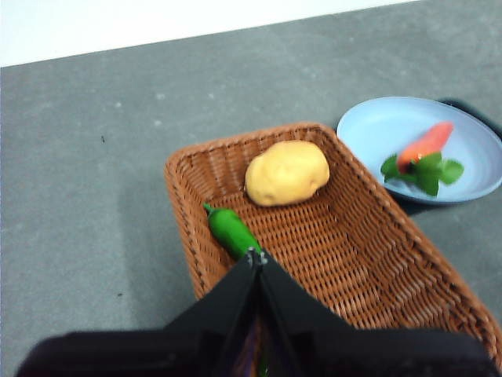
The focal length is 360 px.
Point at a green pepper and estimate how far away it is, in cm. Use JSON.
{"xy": [230, 229], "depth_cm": 33.3}
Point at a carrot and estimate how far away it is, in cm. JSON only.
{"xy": [423, 147], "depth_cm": 44.9}
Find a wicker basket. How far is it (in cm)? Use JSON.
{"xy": [377, 260], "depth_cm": 33.2}
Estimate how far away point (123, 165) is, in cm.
45.9
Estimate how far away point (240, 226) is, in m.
0.334
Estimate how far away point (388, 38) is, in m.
0.725
